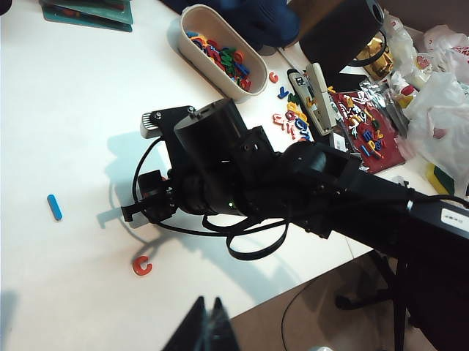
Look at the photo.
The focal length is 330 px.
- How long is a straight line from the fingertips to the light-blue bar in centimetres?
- about 36.4 cm
